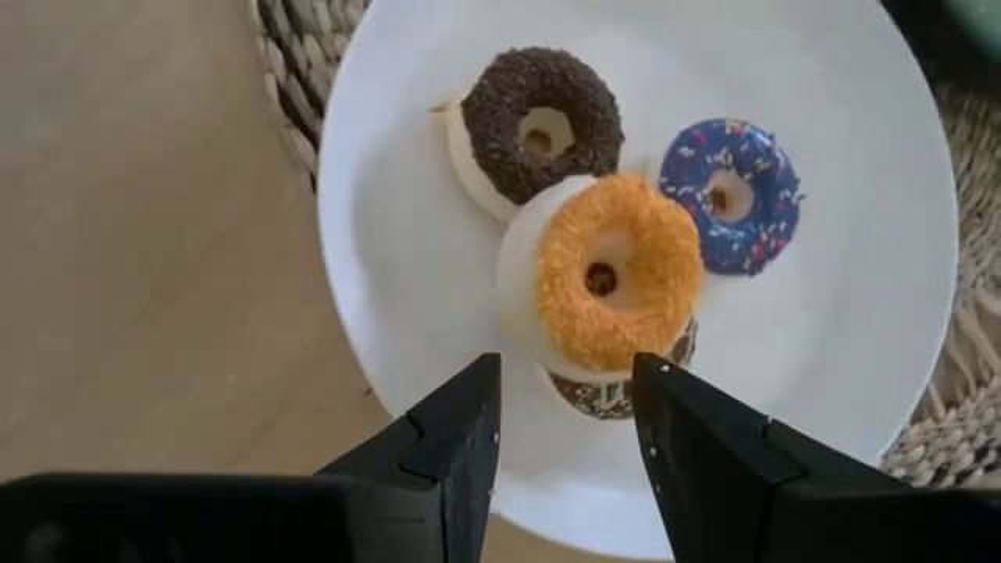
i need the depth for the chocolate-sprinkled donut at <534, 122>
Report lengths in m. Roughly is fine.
0.14 metres
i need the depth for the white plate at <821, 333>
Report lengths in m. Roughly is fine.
0.17 metres
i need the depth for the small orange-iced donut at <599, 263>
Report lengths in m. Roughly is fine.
0.12 metres
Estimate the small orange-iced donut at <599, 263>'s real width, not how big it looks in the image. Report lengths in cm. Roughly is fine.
5 centimetres
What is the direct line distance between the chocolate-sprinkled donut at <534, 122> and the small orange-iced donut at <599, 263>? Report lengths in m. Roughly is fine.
0.04 metres
